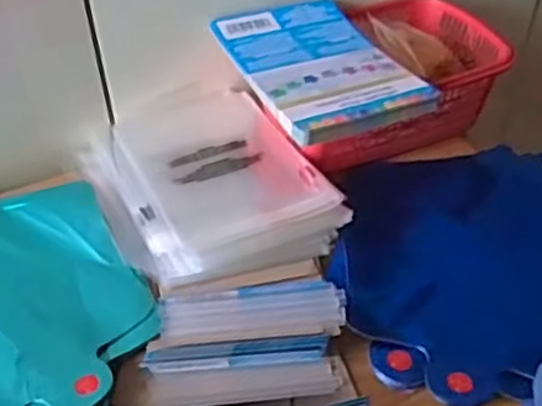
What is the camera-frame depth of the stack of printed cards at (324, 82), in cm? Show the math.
Edge pixels: (210, 24), (437, 103)
Actual size parallel to the image plane ≈ 18.8 cm
Size in the image = sqrt((437 - 210)^2 + (103 - 24)^2) = 240 px
Focal length ≈ 770 px
Depth = focal length * actual size / size in the image = 770 * 18.8 / 240 = 60.3 cm
